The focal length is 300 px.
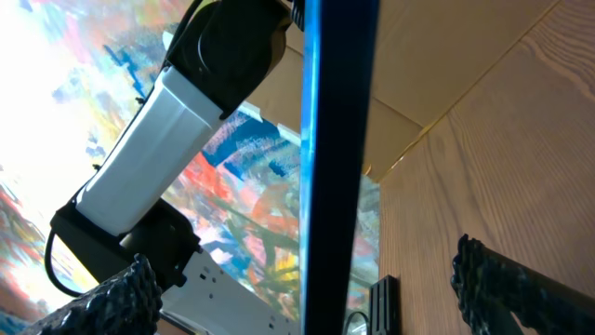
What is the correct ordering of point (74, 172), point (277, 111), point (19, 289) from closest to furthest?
1. point (277, 111)
2. point (74, 172)
3. point (19, 289)

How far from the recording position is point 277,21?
199 mm

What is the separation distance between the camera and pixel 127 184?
258 mm

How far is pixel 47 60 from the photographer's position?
0.91 meters

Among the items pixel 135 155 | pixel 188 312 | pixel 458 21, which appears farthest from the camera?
pixel 458 21

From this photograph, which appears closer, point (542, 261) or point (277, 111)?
point (542, 261)

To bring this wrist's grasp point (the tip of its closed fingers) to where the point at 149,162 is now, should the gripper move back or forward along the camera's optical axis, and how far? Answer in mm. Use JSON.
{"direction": "forward", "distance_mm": 151}

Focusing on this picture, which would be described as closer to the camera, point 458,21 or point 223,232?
point 458,21

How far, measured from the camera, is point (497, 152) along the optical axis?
495 millimetres

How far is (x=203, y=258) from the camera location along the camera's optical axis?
0.34 meters

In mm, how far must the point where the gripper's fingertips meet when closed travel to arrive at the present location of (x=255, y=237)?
1169

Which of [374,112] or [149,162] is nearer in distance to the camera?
[149,162]

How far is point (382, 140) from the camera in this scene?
82.0 centimetres

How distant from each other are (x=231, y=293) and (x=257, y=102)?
1.933 feet

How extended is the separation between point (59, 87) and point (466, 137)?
3.864 ft

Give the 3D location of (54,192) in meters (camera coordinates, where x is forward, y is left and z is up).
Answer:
(1.347, 1.085, -0.118)

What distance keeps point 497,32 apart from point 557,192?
1.297ft

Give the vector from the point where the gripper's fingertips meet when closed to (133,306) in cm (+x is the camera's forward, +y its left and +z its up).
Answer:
(-1.0, 4.6, -0.5)

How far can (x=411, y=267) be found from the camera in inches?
21.52

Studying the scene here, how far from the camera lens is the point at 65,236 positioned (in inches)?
10.65

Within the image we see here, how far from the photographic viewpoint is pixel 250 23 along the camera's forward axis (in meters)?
0.19

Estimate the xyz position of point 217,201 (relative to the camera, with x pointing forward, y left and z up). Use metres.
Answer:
(1.143, 0.294, -0.134)

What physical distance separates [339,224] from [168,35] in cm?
88.2

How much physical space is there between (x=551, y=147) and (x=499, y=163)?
7.9 centimetres

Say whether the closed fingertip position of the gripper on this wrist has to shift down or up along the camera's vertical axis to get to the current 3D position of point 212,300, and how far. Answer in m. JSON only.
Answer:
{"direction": "down", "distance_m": 0.114}

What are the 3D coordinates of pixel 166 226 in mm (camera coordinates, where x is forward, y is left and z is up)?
(326, 139, -66)

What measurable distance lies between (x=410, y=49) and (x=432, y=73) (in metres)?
0.08
